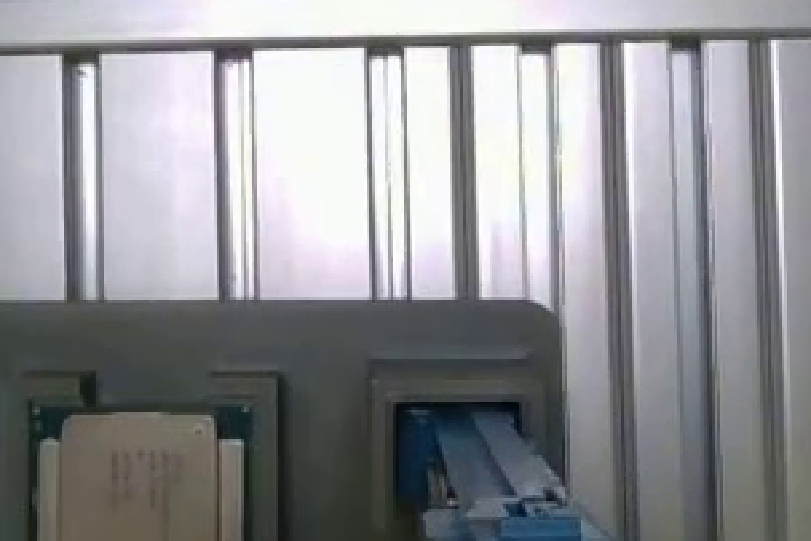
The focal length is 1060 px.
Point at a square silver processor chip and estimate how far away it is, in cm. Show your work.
Position in the image: (140, 491)
Opposite edges: (54, 502), (218, 502)
Span in the image = 218 - 54 = 164 px
Real span ≈ 3.8 cm
Depth = focal length · real span / span in the image = 1060 · 3.8 / 164 = 24.6 cm
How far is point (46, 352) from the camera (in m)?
0.262
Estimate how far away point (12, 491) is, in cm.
25.9
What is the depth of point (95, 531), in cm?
24.8
